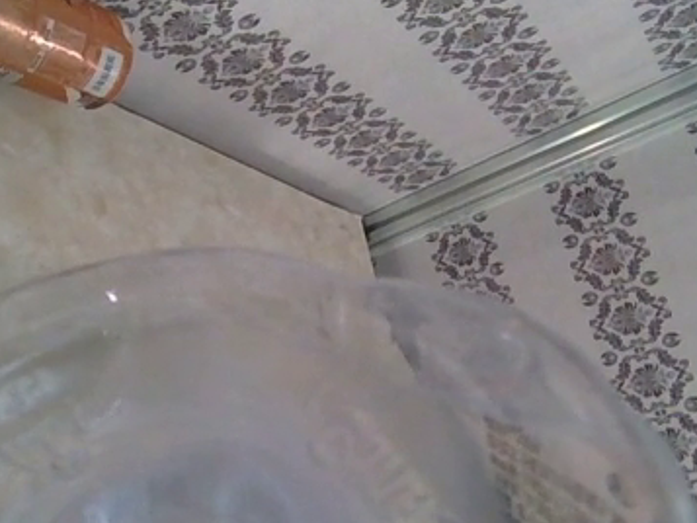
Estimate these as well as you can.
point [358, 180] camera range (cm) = 76.7
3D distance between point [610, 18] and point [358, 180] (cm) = 26.3
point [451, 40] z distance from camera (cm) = 59.2
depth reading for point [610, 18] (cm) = 61.7
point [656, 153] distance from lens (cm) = 74.5
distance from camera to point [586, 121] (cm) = 75.6
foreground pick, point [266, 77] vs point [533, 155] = point [266, 77]
